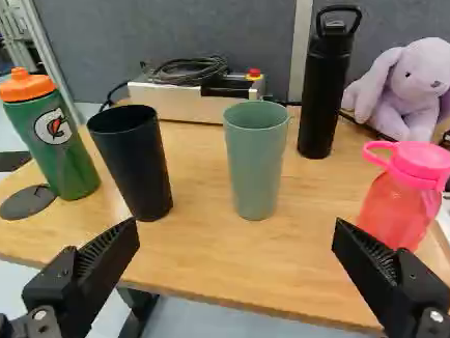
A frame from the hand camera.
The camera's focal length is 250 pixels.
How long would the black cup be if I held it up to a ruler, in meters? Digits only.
0.17
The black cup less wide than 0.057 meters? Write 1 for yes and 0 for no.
0
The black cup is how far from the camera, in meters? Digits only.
0.28
